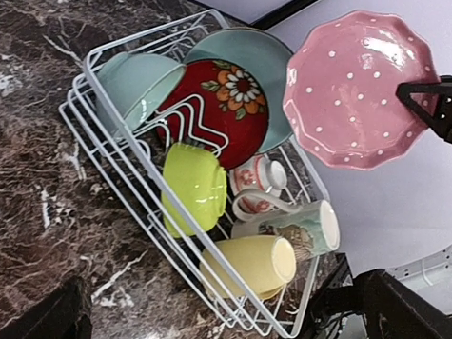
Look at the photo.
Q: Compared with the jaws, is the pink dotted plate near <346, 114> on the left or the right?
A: Right, judging by the image.
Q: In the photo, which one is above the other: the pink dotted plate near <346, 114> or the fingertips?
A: In the photo, the pink dotted plate near <346, 114> is above the fingertips.
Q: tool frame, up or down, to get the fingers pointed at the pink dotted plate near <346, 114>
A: It's down in the gripper's frame.
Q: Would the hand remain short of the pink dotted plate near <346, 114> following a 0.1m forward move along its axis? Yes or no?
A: Yes
